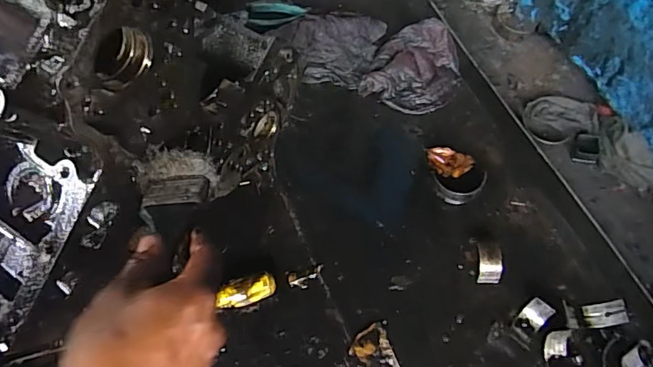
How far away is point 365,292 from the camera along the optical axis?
579 millimetres

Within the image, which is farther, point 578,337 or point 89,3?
point 578,337

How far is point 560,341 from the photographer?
54.1cm

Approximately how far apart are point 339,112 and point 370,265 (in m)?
0.237

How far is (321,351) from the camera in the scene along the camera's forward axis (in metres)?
0.549

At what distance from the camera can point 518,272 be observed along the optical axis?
588 millimetres

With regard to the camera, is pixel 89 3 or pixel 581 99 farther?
pixel 581 99

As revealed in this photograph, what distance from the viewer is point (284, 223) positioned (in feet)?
2.030

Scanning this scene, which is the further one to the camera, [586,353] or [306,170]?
[306,170]

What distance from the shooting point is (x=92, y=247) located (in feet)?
1.266

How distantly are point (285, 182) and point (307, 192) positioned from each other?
0.032 metres

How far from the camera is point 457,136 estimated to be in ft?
2.247

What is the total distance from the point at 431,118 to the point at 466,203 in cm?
13.9

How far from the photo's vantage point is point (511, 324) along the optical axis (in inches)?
21.96

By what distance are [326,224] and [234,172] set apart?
0.150 meters

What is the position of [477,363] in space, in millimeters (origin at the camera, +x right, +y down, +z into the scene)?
(169, 202, 542)

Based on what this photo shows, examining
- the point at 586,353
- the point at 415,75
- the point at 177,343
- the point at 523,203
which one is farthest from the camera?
the point at 415,75

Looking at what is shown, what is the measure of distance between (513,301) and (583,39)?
1.255ft

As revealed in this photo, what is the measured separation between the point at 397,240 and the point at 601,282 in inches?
9.48

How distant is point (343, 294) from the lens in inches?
22.80

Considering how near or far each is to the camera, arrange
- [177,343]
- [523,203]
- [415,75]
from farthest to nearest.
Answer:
[415,75] > [523,203] > [177,343]

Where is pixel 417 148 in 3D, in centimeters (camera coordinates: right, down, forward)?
(12.6, -4.9, 67.6)

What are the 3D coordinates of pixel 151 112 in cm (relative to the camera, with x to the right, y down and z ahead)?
(-13.2, -5.3, 36.4)
